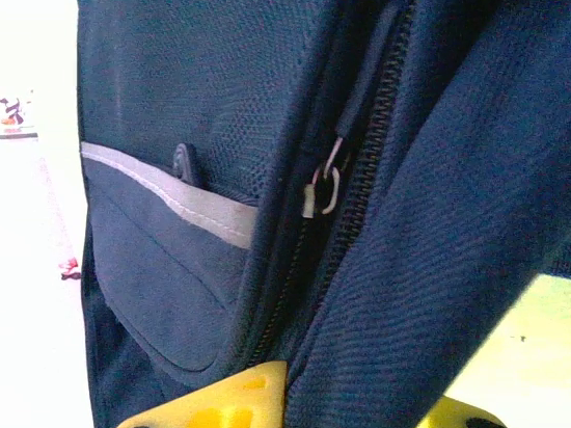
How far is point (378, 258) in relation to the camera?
68 mm

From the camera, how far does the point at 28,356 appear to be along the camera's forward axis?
0.601 metres

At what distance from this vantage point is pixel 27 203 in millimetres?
666

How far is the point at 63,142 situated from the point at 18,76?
12.3 cm

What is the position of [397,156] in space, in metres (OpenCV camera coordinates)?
(0.021, -0.011, 0.075)

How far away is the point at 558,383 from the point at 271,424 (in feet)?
0.382

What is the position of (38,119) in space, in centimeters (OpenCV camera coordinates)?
(-36.1, -13.8, 60.1)

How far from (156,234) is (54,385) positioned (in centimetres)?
56.6

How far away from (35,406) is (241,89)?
0.657 m

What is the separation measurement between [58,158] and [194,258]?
1.643 feet

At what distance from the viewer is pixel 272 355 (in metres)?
0.112

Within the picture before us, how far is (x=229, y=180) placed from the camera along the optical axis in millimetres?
134

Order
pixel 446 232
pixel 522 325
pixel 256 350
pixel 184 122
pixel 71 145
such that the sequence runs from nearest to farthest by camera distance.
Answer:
pixel 446 232, pixel 256 350, pixel 522 325, pixel 184 122, pixel 71 145

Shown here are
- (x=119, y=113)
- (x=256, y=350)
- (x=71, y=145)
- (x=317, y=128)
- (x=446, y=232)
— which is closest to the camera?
(x=446, y=232)

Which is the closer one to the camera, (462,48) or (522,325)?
(462,48)

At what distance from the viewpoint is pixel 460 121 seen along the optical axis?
6.2cm

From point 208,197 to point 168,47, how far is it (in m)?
0.071

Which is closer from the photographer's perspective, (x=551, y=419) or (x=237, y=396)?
(x=237, y=396)

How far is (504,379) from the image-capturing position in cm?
14.4

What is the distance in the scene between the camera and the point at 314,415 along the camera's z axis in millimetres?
68

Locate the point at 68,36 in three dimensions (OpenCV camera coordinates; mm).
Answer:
(-223, -182, 422)

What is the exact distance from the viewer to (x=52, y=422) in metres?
0.591

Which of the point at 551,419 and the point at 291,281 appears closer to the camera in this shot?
the point at 291,281
